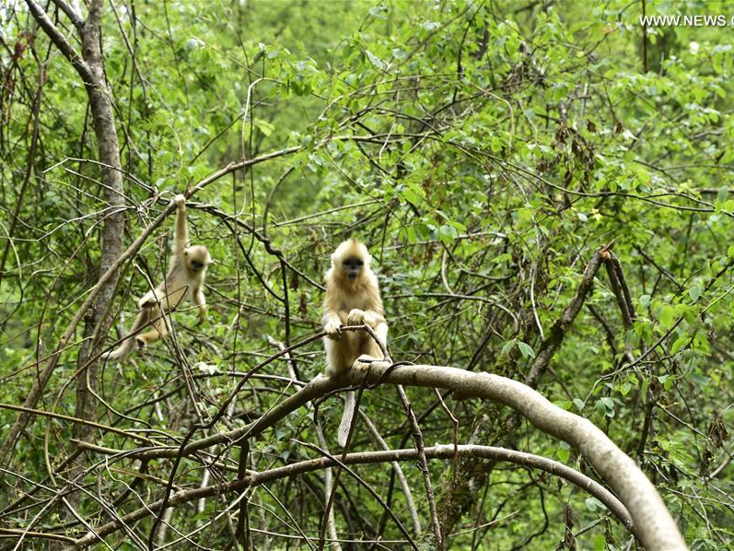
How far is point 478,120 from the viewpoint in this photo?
42.1ft

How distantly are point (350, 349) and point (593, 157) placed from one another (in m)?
3.36

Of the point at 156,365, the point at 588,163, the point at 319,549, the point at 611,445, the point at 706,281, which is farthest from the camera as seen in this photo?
the point at 156,365

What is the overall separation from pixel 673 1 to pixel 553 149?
14.4 feet

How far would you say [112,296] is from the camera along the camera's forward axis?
8227 mm

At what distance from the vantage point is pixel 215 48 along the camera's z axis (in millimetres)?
13312

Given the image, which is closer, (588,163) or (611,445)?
(611,445)

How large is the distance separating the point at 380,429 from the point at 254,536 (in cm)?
214

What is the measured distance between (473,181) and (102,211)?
445cm

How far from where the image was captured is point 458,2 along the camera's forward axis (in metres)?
13.0

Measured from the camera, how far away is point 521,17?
2831 cm

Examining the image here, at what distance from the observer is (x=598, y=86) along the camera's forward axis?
15430 mm

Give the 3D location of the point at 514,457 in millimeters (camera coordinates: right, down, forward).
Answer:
(648, 800, 6781)

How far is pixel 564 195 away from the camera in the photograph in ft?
41.3

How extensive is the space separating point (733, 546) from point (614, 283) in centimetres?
189

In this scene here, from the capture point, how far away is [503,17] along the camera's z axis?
1725 centimetres

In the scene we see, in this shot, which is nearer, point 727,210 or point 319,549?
point 319,549

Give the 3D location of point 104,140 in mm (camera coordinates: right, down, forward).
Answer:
(-1768, -909, 10391)

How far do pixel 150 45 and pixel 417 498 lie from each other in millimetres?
5768

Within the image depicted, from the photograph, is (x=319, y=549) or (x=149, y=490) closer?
(x=319, y=549)

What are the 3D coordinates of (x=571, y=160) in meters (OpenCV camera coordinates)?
(1.69, -0.95, 12.72)

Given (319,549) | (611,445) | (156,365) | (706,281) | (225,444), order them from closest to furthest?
(611,445)
(319,549)
(225,444)
(706,281)
(156,365)

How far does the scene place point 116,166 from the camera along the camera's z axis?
409 inches
